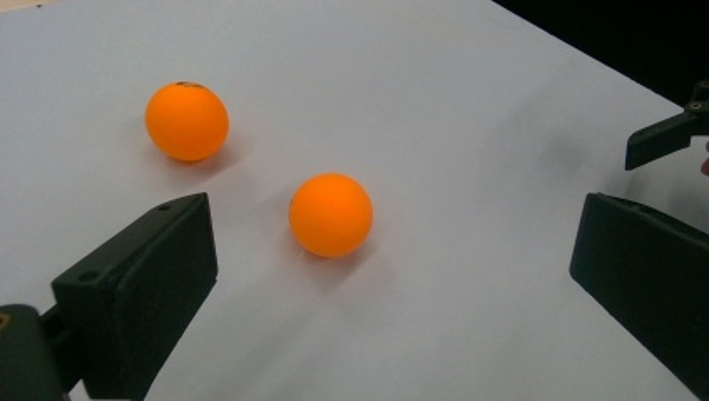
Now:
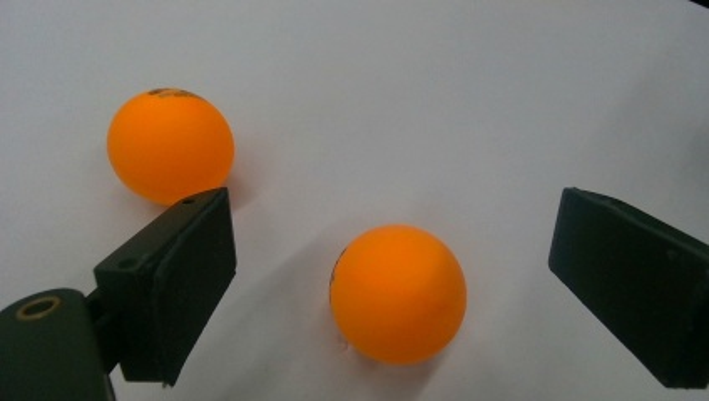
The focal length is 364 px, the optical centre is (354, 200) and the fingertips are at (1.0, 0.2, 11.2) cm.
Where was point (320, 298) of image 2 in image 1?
[283, 225]
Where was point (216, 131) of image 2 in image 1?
[217, 113]
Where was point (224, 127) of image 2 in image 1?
[223, 111]
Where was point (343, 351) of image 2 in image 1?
[296, 256]
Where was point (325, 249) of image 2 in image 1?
[287, 194]
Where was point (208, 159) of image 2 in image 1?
[210, 132]
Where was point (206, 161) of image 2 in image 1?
[209, 133]
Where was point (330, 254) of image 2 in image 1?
[291, 199]
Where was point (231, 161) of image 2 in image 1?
[226, 134]
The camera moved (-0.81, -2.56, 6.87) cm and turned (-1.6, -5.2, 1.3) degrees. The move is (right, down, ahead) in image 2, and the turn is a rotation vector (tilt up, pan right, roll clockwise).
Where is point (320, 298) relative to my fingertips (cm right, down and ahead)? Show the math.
Same point in image 1: (283, 225)
Lens distortion: small
With the camera's turn undone = (283, 225) rotated by (1.6, 5.2, -1.3) degrees = (317, 216)
Disparity in y = 216 - 298 = -82 px
Pixels from centre = 216 - 200 = 16 px
Depth = (focal length * move down - pixels from centre * move ahead) / disparity = (364 * (-2.56) - 16 * 6.87) / (-82) = (-931.84 - 109.92) / (-82) = -1041.76 / (-82) = 12.7 cm
Right of the camera = (x - centre x) * depth / focal length = (320 - 354) * 12.7 / 364 = -1.2 cm
Down from the camera = (y - centre y) * depth / focal length = (298 - 200) * 12.7 / 364 = 3.4 cm
Offset = (right, down, depth) - fingertips = (-1.2, 3.4, 12.7) - (1.0, 0.2, 11.2) = (-2.2, 3.2, 1.5) cm
Is that point where the fingertips would close? no
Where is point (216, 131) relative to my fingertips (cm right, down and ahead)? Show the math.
Same point in image 1: (217, 113)
Lens distortion: small
With the camera's turn undone = (217, 113) rotated by (1.6, 5.2, -1.3) degrees = (251, 108)
Disparity in x = 251 - 216 = 35 px
Pixels from centre = 251 - 354 = -103 px
Depth = (focal length * move right - pixels from centre * move ahead) / disparity = (364 * (-0.81) - (-103) * 6.87) / 35 = (-294.84 - (-707.61)) / 35 = 412.77 / 35 = 11.8 cm
Right of the camera = (x - centre x) * depth / focal length = (216 - 354) * 11.8 / 364 = -4.5 cm
Down from the camera = (y - centre y) * depth / focal length = (131 - 200) * 11.8 / 364 = -2.2 cm
Offset = (right, down, depth) - fingertips = (-4.5, -2.2, 11.8) - (1.0, 0.2, 11.2) = (-5.5, -2.4, 0.6) cm
Is that point where the fingertips would close? no
